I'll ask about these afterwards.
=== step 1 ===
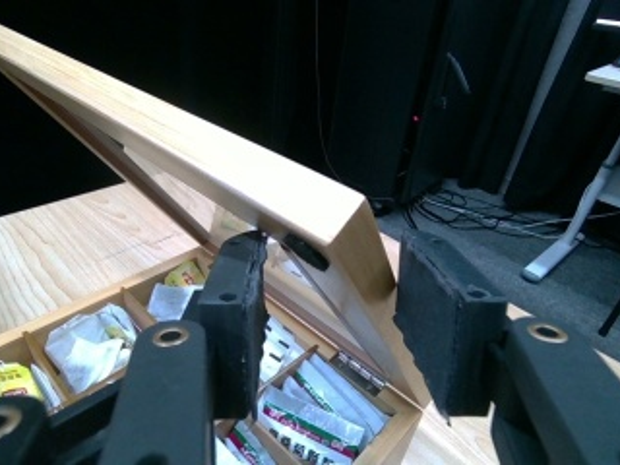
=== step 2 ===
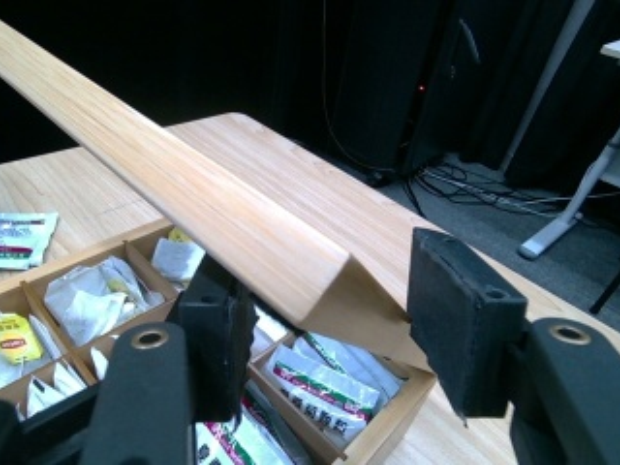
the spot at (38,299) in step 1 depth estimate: 0.40 m
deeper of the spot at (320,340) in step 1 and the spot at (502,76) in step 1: The spot at (502,76) in step 1
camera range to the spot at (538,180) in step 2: 2.09 m
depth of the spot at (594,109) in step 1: 1.81 m
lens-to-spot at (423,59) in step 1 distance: 1.50 m
